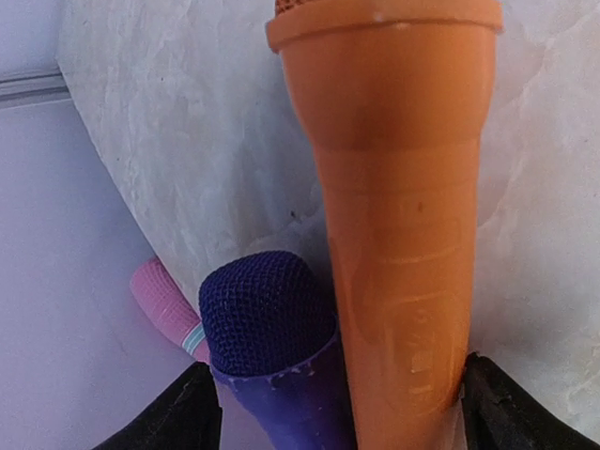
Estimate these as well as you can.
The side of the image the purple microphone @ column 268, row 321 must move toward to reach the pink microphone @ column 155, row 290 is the left.
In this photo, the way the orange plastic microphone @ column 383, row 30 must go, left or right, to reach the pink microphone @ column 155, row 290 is left.
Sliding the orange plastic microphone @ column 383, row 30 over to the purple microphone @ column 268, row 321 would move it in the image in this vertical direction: down.
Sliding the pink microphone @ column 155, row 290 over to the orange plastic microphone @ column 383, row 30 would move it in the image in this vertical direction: up.
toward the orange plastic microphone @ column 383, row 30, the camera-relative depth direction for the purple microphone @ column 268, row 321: closer
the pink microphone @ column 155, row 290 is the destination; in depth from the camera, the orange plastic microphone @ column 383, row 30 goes farther
